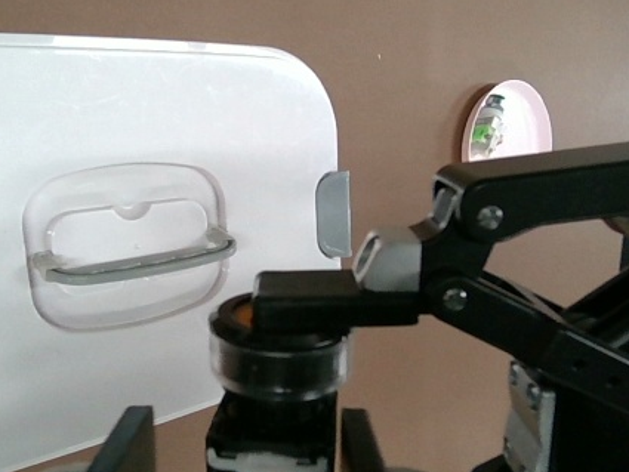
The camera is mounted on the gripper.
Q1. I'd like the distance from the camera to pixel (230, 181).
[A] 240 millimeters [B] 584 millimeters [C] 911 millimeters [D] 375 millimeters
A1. D

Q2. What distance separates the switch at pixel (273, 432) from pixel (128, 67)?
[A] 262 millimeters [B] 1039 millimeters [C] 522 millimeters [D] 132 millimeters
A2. A

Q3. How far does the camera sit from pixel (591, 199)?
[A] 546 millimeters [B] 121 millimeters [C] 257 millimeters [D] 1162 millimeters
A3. B

